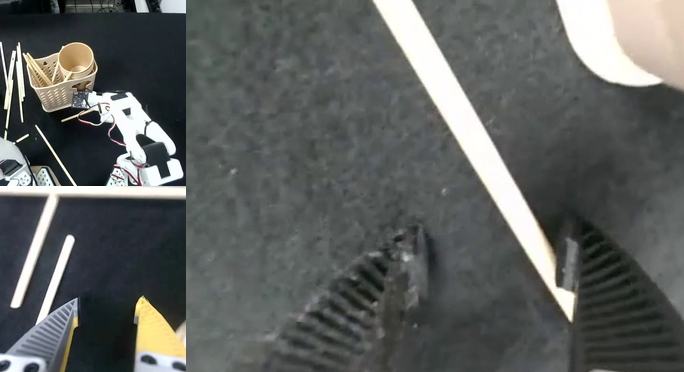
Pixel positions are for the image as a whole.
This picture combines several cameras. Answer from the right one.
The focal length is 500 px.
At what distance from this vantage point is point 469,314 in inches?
5.38

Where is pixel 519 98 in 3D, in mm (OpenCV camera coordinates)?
(19, -20, 113)

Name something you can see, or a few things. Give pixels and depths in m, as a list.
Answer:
- lone chopstick (447, 102): 0.112 m

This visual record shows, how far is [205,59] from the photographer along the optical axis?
4.09 inches

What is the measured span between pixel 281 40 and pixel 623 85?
0.076 m

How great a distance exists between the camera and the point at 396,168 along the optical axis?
118mm

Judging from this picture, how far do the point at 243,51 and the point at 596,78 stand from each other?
0.076m

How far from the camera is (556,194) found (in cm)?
12.4

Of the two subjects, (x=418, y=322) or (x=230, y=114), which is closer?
(x=230, y=114)

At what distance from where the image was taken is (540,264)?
13.3cm

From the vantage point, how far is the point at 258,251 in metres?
0.122

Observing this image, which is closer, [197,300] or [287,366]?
[287,366]

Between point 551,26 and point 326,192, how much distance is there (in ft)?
0.207

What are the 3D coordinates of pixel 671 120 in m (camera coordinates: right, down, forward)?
(0.058, -0.016, 0.120)

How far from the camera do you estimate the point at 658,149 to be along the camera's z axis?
0.123m

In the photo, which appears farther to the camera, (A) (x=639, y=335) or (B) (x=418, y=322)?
(B) (x=418, y=322)

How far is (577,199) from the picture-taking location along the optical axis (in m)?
0.125
